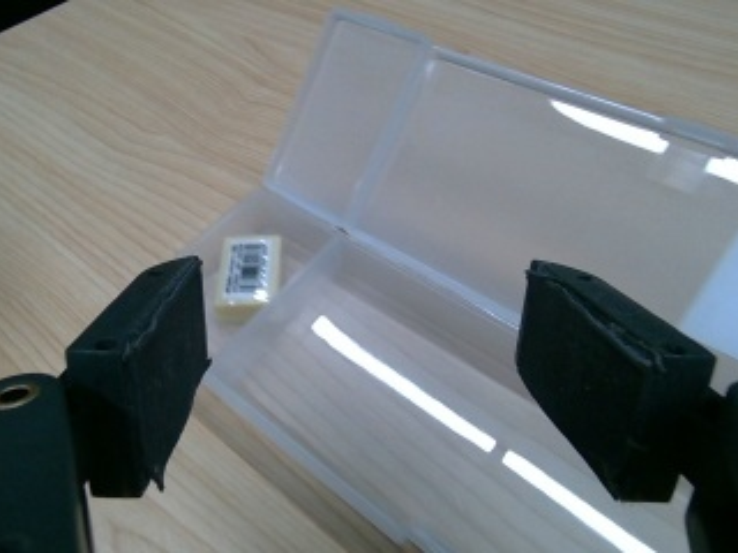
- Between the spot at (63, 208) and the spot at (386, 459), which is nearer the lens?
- The spot at (386, 459)
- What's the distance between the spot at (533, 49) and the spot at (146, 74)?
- Around 227mm
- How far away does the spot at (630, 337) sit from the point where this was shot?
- Around 76mm
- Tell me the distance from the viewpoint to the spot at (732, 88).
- Around 272mm
